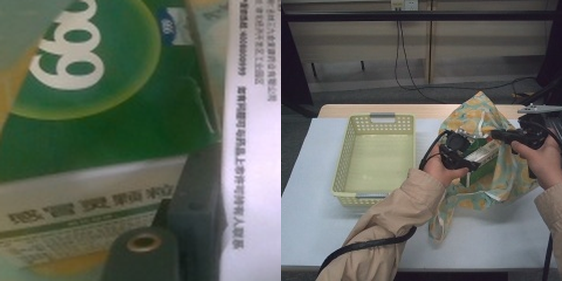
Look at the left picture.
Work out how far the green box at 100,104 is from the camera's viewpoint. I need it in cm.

11.8

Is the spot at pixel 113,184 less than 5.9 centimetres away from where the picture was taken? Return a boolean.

False

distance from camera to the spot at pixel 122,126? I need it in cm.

11.6

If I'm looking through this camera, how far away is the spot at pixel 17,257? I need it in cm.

15.9

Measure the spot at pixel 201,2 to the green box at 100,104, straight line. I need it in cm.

14.8

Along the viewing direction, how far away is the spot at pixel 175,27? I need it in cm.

13.1

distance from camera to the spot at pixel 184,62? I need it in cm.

12.4

